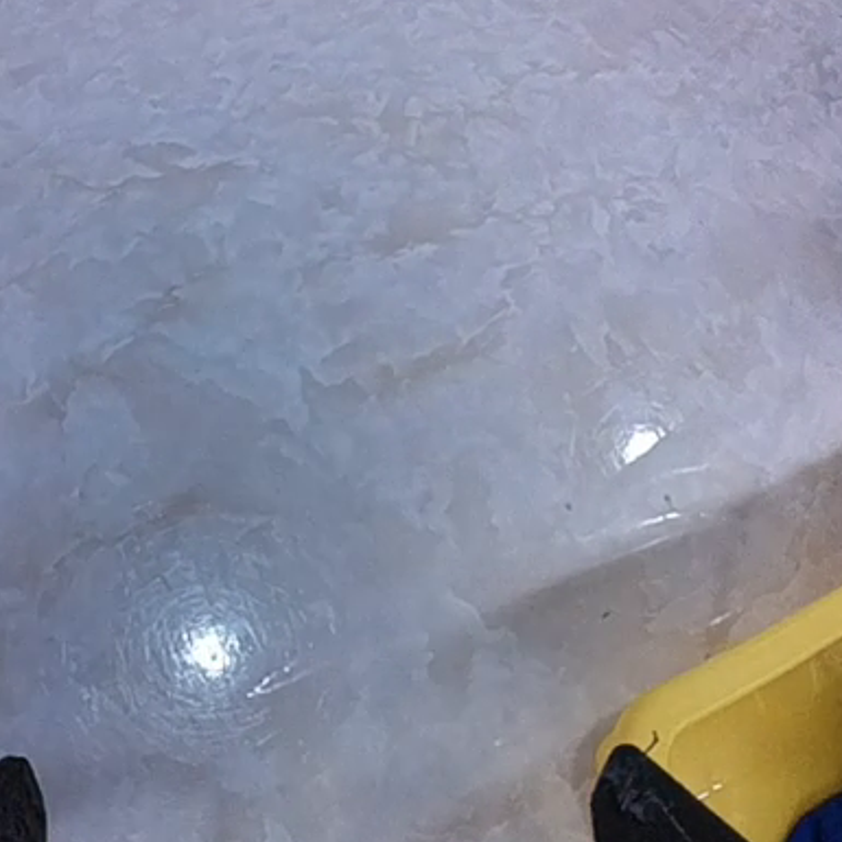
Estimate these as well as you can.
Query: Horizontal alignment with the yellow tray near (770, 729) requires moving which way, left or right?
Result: Right
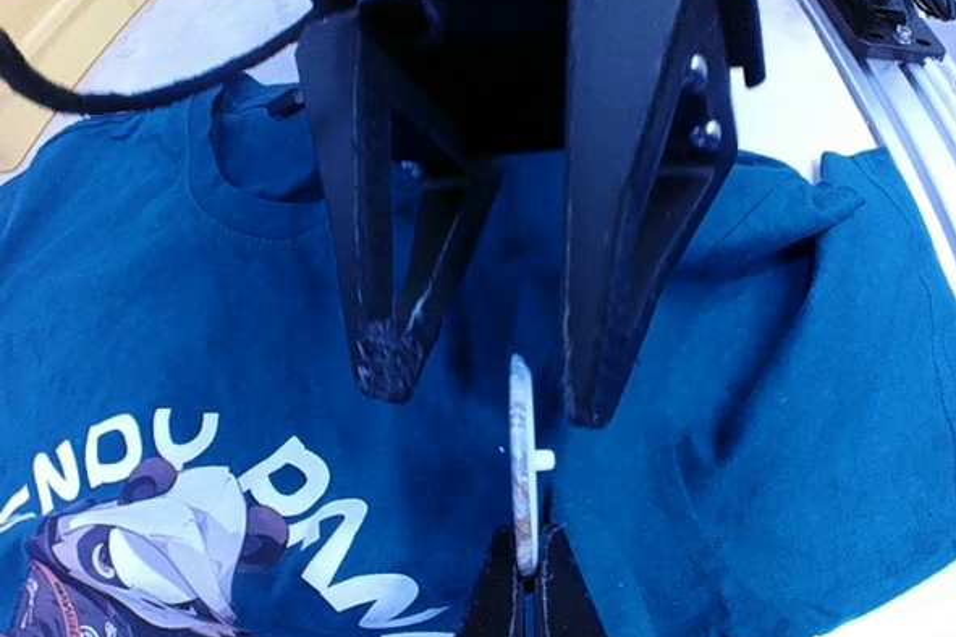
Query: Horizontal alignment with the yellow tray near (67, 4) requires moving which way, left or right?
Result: Left
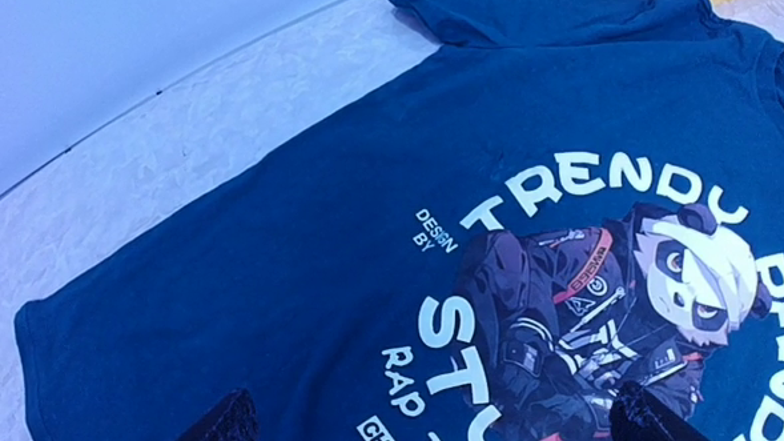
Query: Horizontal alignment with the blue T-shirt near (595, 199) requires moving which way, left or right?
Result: Right
